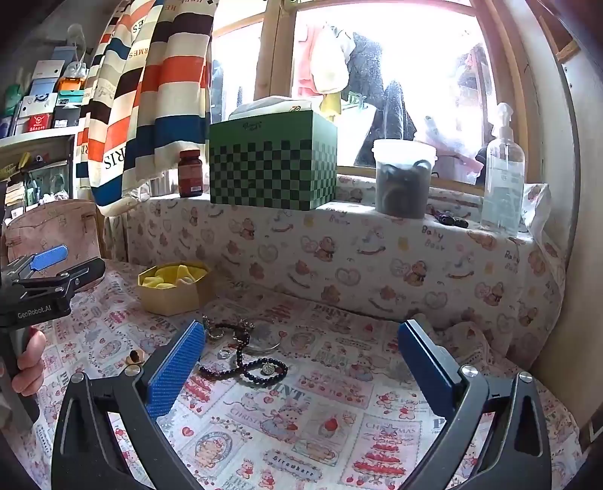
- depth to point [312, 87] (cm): 62.7
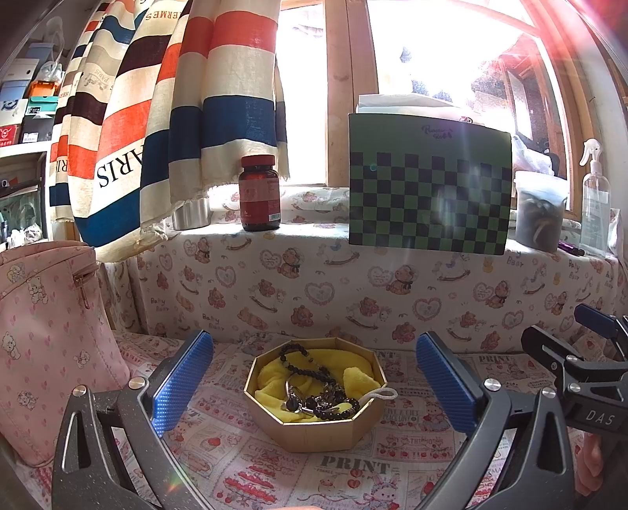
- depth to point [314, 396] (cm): 20.8
